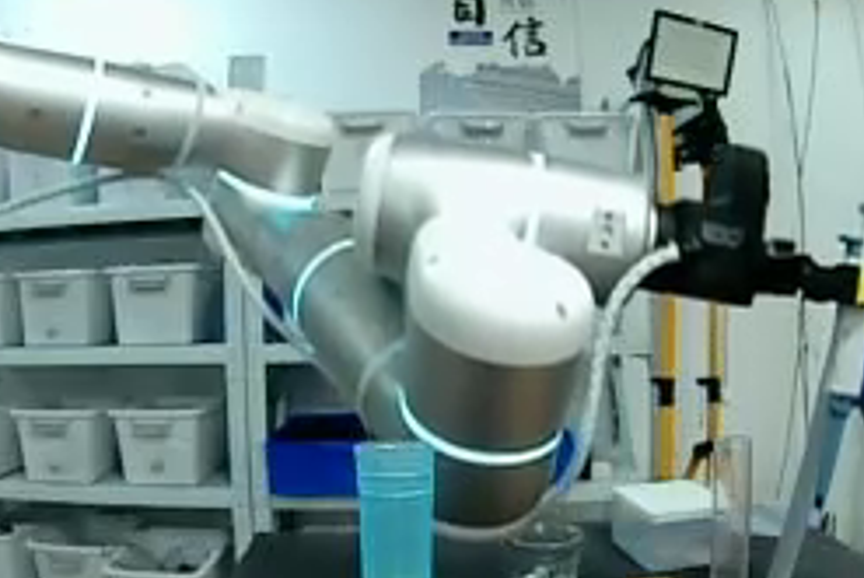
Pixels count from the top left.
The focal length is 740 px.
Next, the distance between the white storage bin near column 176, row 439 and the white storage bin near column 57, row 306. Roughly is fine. about 559 mm
